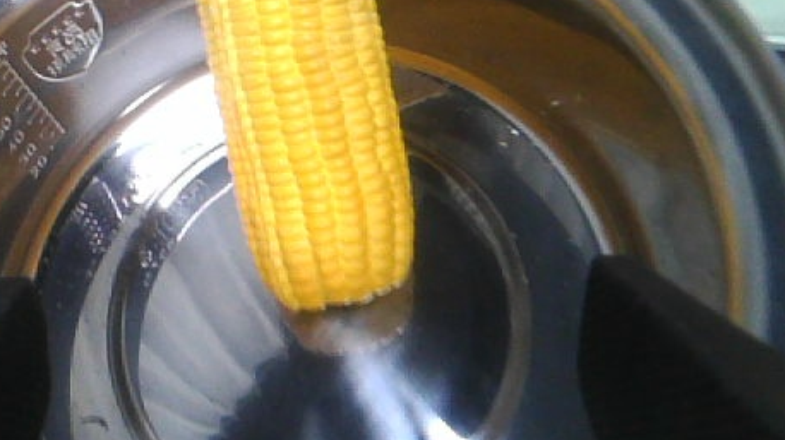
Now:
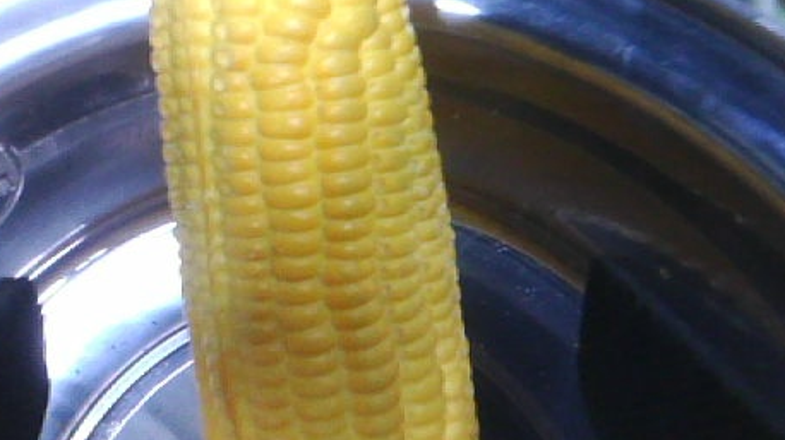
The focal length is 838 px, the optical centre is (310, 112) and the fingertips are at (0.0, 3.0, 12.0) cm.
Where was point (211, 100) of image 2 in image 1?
out of view
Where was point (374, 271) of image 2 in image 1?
[323, 39]
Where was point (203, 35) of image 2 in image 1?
out of view
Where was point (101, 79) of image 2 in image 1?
out of view
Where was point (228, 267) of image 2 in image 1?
[235, 43]
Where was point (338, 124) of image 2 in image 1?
out of view
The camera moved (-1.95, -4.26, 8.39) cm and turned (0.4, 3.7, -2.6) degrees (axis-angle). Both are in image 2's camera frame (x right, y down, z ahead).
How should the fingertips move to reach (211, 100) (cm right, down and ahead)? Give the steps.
Match in image 1: out of view, so can't triangulate
Depth ≈ 12.0 cm
Right of the camera = (x − centre x) × depth / focal length = (211 − 310) × 12.0 / 838 = -1.4 cm
Down from the camera = (y − centre y) × depth / focal length = (100 − 112) × 12.0 / 838 = -0.2 cm
Offset = (right, down, depth) − fingertips = (-1.4, -0.2, 12.0) − (0.0, 3.0, 12.0) = (-1.4, -3.2, 0.0) cm
Would closing now pinch that exact spot? no
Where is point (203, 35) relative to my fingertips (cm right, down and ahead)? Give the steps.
Match in image 1: out of view, so can't triangulate
Depth ≈ 11.9 cm
Right of the camera = (x − centre x) × depth / focal length = (203 − 310) × 11.9 / 838 = -1.5 cm
Down from the camera = (y − centre y) × depth / focal length = (35 − 112) × 11.9 / 838 = -1.1 cm
Offset = (right, down, depth) − fingertips = (-1.5, -1.1, 11.9) − (0.0, 3.0, 12.0) = (-1.5, -4.1, -0.1) cm
Would closing now pinch that exact spot? no
